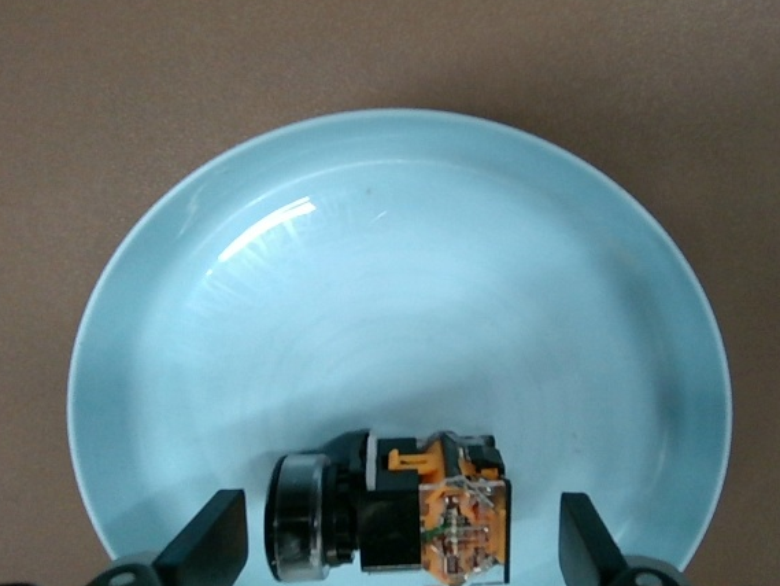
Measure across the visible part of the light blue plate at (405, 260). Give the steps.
Actual size ≈ 17.8 cm
Opposite edges: (70, 376), (728, 376)
Size in the image = 728 − 70 = 658 px
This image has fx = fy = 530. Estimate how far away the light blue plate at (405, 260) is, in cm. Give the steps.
Distance = focal length × actual size ÷ size in the image = 530 × 17.8 ÷ 658 = 14.3 cm
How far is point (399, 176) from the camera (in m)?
0.14
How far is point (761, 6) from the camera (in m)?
0.14
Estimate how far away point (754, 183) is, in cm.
15.2
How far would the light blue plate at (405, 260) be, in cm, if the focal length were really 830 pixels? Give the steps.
Distance = focal length × actual size ÷ size in the image = 830 × 17.8 ÷ 658 = 22.5 cm
